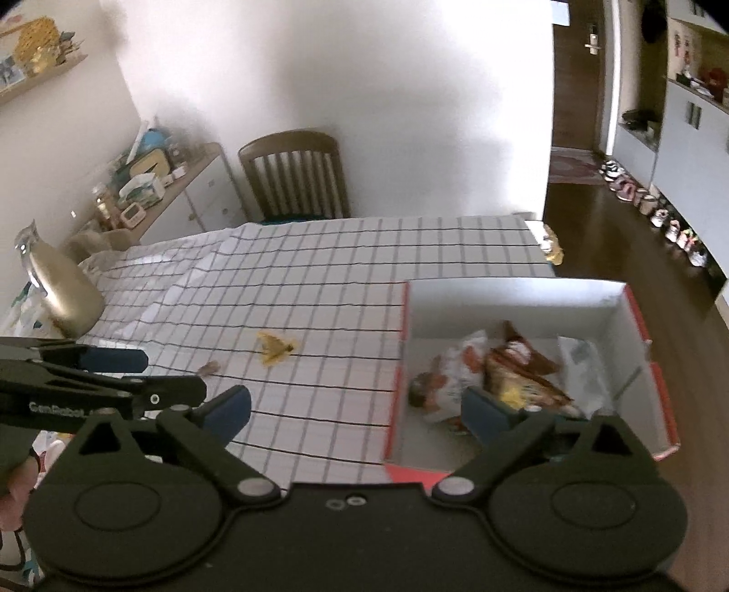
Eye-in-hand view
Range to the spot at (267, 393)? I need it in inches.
17in

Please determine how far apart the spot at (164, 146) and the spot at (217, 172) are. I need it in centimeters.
26cm

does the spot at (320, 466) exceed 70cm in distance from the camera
no

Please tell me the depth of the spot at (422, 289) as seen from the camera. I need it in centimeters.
38cm

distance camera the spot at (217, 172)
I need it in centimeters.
118cm

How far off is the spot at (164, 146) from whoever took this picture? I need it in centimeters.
107cm

